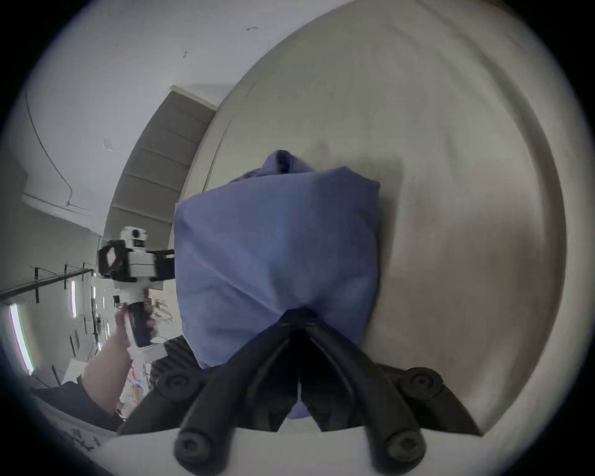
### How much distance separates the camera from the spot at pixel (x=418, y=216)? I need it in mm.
72 mm

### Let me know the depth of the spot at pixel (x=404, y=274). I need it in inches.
2.8 in

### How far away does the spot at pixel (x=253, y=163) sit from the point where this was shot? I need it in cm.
20.1 cm

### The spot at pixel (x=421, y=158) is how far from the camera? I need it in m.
0.074 m

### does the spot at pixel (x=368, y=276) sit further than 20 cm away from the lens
no

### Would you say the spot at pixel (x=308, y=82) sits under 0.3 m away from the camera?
yes

